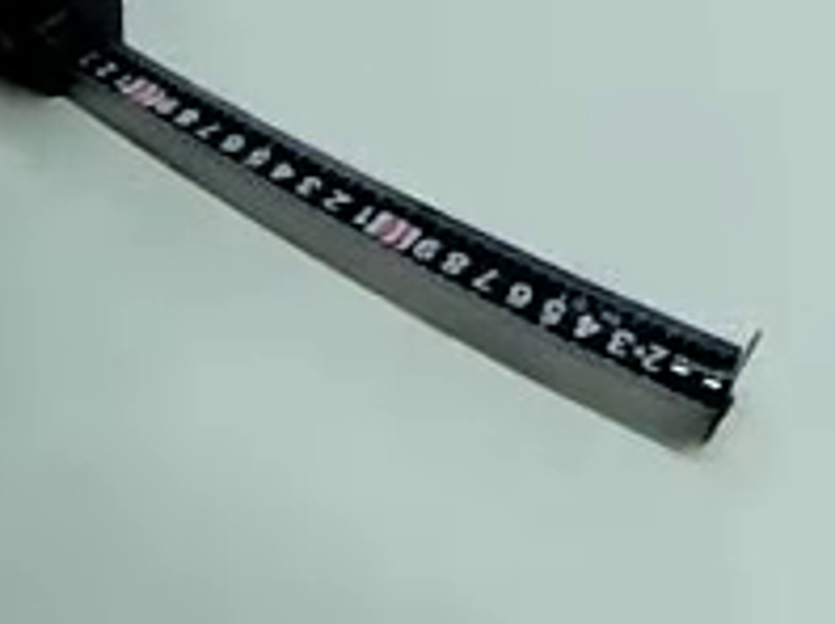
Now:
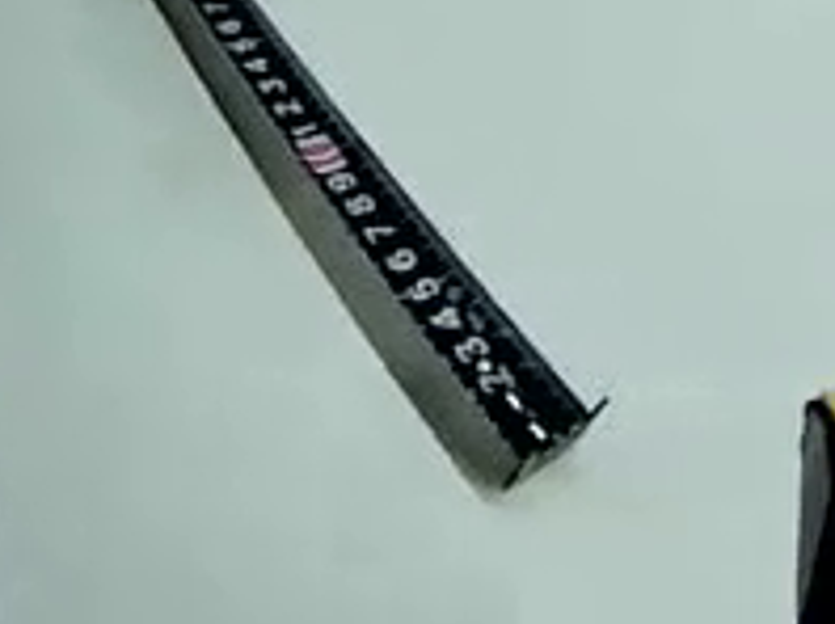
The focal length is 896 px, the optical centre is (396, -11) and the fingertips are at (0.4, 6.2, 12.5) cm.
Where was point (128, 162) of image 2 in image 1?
[182, 293]
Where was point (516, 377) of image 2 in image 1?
[670, 348]
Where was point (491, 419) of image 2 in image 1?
[673, 391]
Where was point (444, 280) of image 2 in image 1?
[566, 296]
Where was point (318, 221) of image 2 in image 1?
[427, 294]
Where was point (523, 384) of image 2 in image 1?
[679, 351]
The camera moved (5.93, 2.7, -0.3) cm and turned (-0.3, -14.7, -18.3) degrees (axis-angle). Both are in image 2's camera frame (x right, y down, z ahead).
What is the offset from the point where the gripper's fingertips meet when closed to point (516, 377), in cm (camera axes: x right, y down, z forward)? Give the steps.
Match in image 1: (670, 348)
Lens distortion: large, but it has little effect on this depth
With the camera's turn undone = (670, 348) rotated by (0.3, 14.7, 18.3) degrees = (796, 492)
Shift in x = 796 - 516 = 280 px
Pixels from centre = 796 - 396 = 400 px
Depth = (focal length × move right - pixels from centre × move ahead) / shift = (896 × 5.93 - 400 × (-0.3)) / 280 = (5313.28 - (-120)) / 280 = 5433.28 / 280 = 19.4 cm
Right of the camera ≈ 2.8 cm
Down from the camera ≈ 9.1 cm
From the fingertips = (right, down, depth) - fingertips = (2.8, 9.1, 19.4) - (0.4, 6.2, 12.5) = (2.4, 2.9, 6.9) cm
Between the fingers? no
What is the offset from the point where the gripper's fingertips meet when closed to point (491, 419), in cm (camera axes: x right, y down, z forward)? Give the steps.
Match in image 1: (673, 391)
Lens distortion: large, but it has little effect on this depth
With the camera's turn undone = (673, 391) rotated by (0.3, 14.7, 18.3) degrees = (784, 537)
Shift in x = 784 - 491 = 293 px
Pixels from centre = 784 - 396 = 388 px
Depth = (focal length × move right - pixels from centre × move ahead) / shift = (896 × 5.93 - 388 × (-0.3)) / 293 = (5313.28 - (-116.4)) / 293 = 5429.68 / 293 = 18.5 cm
Right of the camera ≈ 2.1 cm
Down from the camera ≈ 9.7 cm
From the fingertips = (right, down, depth) - fingertips = (2.1, 9.7, 18.5) - (0.4, 6.2, 12.5) = (1.7, 3.5, 6.0) cm
Between the fingers? no
